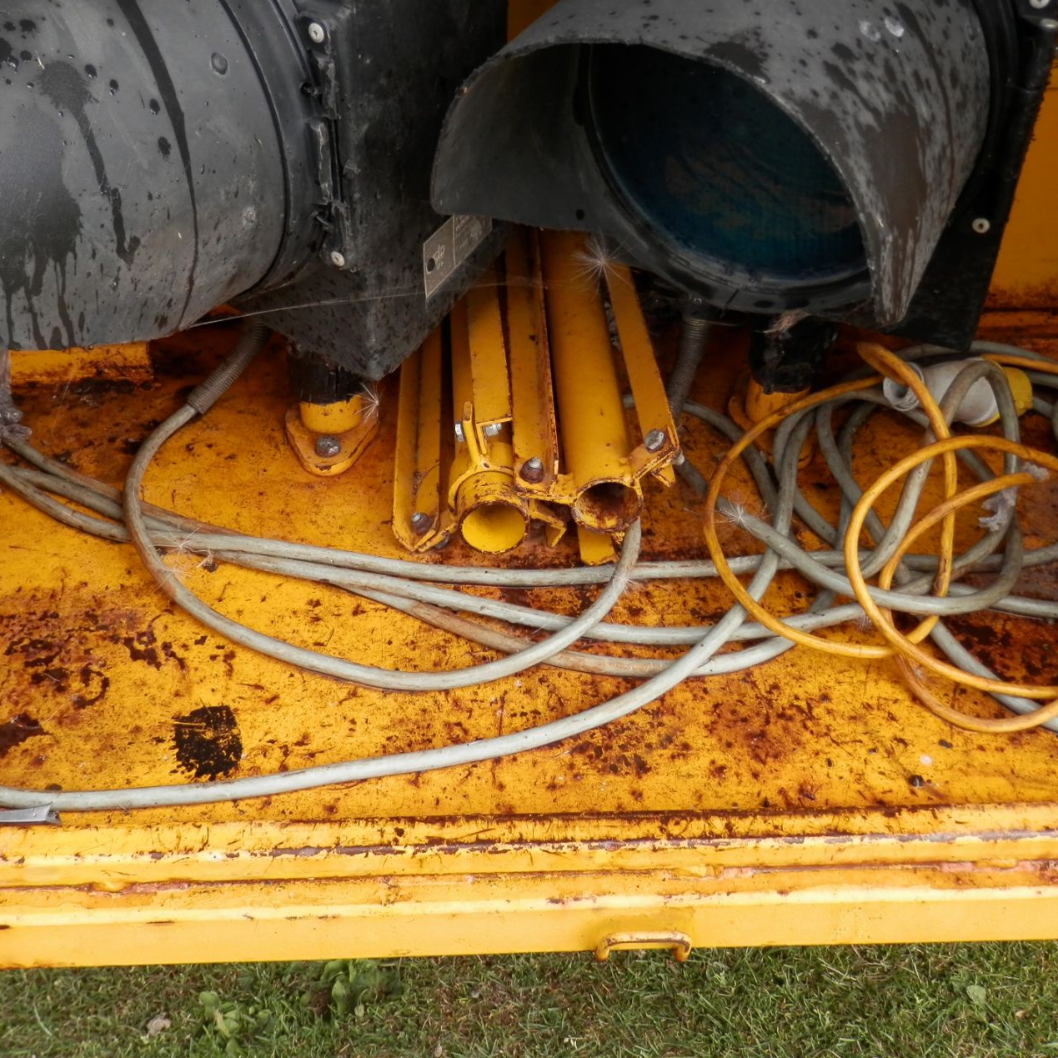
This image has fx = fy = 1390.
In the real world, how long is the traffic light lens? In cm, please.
19.0

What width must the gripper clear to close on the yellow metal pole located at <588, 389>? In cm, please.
4.1

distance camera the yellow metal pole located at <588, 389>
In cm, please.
92.2

